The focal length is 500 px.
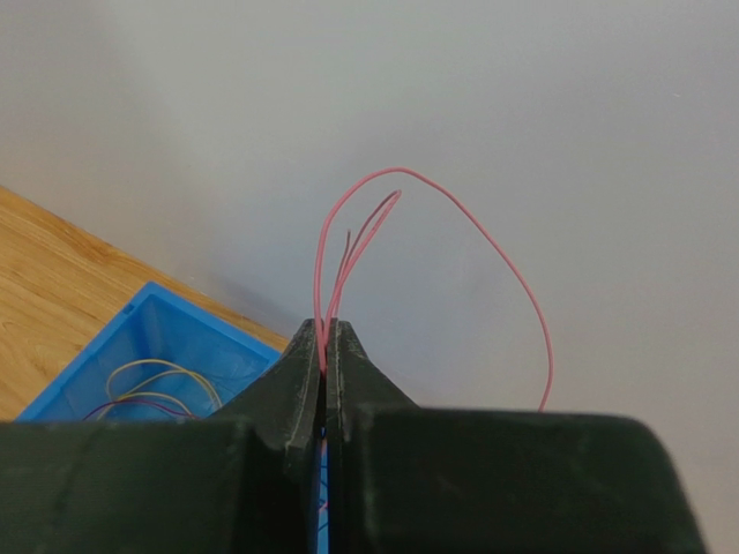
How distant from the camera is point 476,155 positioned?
1.095 feet

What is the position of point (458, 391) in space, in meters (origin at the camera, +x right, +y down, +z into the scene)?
(0.092, 0.120, 0.529)

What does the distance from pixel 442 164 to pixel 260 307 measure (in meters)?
0.302

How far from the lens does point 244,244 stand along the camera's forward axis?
49.4 centimetres

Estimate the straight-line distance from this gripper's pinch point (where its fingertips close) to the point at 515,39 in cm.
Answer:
21.6

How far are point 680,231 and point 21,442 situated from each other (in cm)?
36.1

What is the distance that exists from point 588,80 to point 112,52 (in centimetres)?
35.4

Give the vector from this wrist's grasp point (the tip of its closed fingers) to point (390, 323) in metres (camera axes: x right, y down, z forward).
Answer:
(0.034, 0.029, 0.345)

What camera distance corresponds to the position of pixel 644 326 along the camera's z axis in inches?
14.98

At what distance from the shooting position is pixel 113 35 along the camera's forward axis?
37.3 centimetres

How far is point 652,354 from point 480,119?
0.753ft

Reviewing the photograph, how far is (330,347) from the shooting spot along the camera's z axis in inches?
4.57

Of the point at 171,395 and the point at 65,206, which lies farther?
the point at 65,206

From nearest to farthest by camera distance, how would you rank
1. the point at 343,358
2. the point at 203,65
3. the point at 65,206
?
the point at 343,358
the point at 203,65
the point at 65,206

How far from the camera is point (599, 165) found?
1.016 feet

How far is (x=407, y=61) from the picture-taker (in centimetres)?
30.7

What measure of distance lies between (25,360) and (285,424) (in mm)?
547

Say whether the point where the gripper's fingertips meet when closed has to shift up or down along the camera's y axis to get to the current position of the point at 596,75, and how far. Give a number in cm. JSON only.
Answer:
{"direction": "up", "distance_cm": 12.5}

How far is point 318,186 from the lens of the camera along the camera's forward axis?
405 mm

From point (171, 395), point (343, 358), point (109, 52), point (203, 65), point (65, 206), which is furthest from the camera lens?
point (65, 206)

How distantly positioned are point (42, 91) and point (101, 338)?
9.92 inches

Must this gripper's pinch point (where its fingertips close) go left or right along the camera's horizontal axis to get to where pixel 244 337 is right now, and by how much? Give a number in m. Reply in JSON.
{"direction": "left", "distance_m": 0.101}

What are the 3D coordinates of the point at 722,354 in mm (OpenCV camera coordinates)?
(248, 55, 373)

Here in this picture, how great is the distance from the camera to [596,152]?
1.001 ft

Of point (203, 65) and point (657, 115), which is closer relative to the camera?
point (657, 115)

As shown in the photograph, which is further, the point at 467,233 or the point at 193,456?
the point at 467,233

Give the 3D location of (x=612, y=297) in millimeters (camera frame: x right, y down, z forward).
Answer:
(173, 15, 373)
